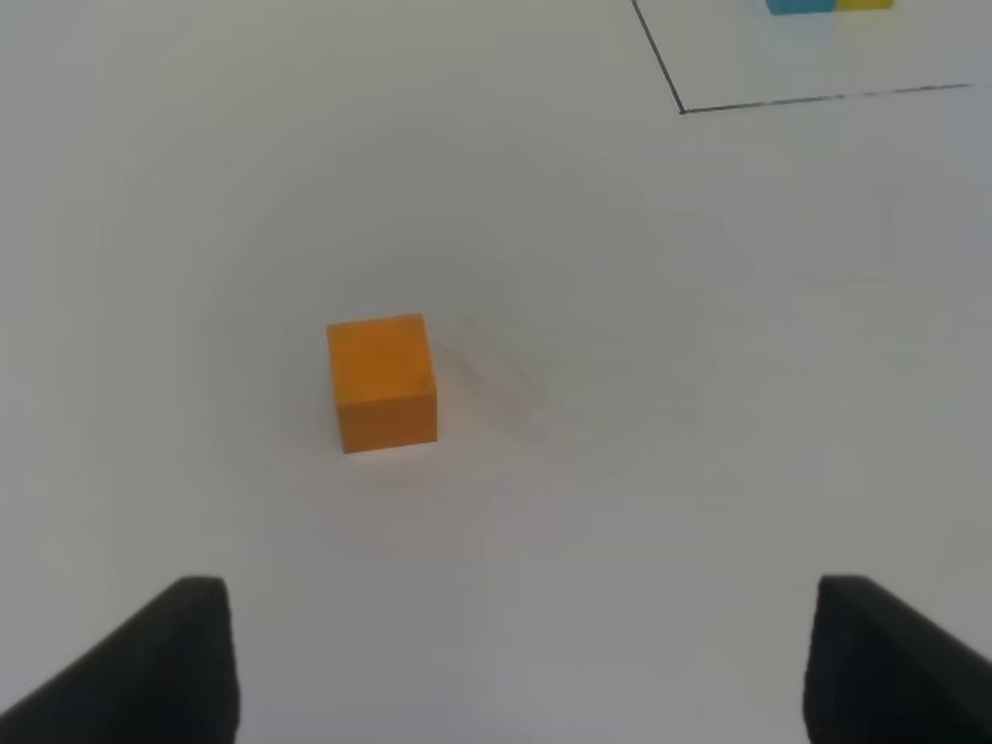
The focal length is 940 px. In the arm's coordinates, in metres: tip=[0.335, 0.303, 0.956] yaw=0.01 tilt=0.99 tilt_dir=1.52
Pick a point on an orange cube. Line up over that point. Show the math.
Orange cube: at (380, 357)
Where the gripper would land: below the image
Gap right in the image ≈ -0.034 m
Gap up in the image ≈ 0.166 m
Image right, in the arm's axes = (cos(yaw), sin(yaw)) = (cos(0.01), sin(0.01)) = (1.000, 0.010)
Image up, in the arm's axes = (-sin(yaw), cos(yaw)) = (-0.010, 1.000)
Move = gap right × image right + gap up × image up = -0.034 × (1.000, 0.010) + 0.166 × (-0.010, 1.000) = (-0.036, 0.166) m
New position = tip + move = (0.335, 0.303) + (-0.036, 0.166) = (0.299, 0.469) m
Distance to move = √((-0.036)² + 0.166²) = 0.170 m
Lined up before moving (within 0.02 m)? 0.170 ≥ 0.02, so no
